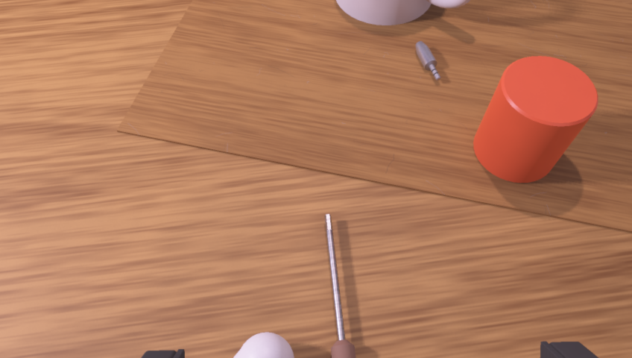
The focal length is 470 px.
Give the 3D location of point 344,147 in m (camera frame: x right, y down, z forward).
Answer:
(0.018, -0.020, 0.302)

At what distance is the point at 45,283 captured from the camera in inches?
10.16

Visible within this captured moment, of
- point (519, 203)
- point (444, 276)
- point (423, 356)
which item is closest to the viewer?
point (423, 356)

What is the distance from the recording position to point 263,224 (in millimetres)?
275

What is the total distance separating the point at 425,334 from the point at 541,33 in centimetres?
24.9

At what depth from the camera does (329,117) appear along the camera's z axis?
1.032 ft

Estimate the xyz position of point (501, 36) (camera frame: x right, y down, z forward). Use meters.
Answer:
(0.140, -0.107, 0.353)

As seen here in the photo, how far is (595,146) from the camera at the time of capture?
0.981ft

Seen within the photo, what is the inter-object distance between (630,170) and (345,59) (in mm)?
199

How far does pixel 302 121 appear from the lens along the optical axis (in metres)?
0.313

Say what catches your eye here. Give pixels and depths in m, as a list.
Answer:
- plug (427, 58): 0.330 m
- screwdriver (342, 344): 0.227 m
- cylinder (533, 118): 0.239 m

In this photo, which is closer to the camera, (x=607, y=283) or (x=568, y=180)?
(x=607, y=283)

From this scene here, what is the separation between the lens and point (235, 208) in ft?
0.922

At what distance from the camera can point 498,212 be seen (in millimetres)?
277

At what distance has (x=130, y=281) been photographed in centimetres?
25.8

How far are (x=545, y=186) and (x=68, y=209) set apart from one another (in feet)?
0.948

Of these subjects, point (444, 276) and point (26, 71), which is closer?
point (444, 276)

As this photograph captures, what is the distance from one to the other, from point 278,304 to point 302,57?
0.603 ft
